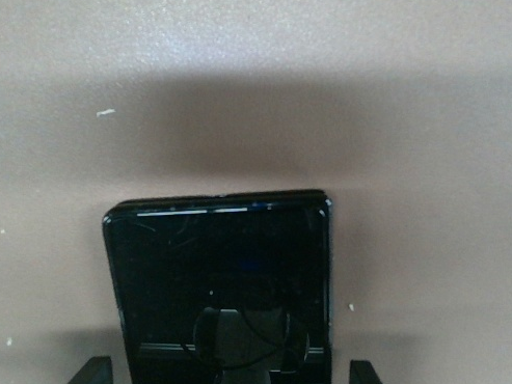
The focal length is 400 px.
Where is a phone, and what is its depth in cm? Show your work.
Position in the image: (197, 262)
Edges: (123, 330), (329, 330)
Apparent size = 329 - 123 = 206 px
Real size: about 7.0 cm
Distance = focal length * real size / apparent size = 400 * 7.0 / 206 = 13.6 cm
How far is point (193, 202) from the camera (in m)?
0.12
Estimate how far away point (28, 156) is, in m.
0.12
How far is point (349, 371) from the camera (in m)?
0.14
